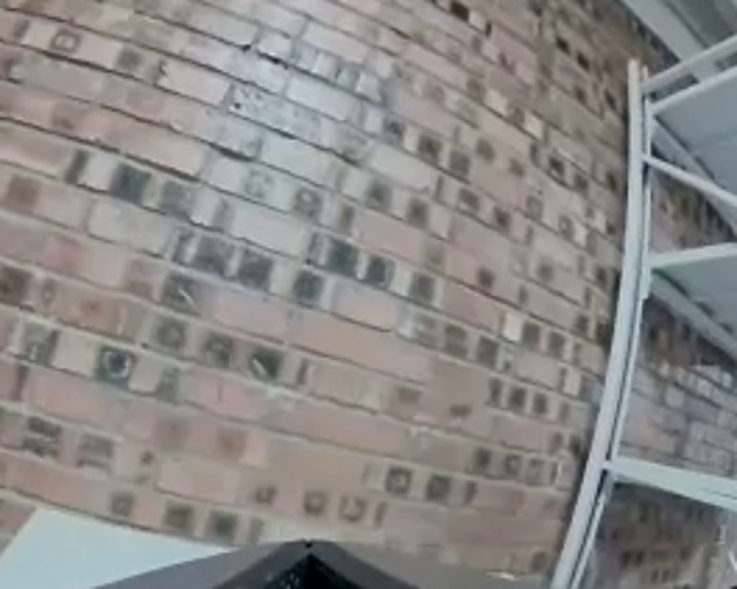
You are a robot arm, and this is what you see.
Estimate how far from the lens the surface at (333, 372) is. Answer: Roughly 605 mm from the viewpoint.
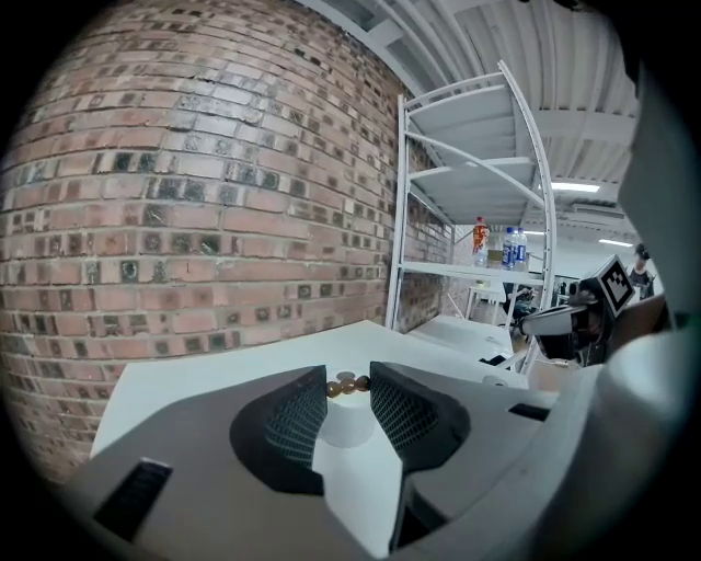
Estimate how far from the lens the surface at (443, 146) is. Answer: Roughly 516 mm from the viewpoint.
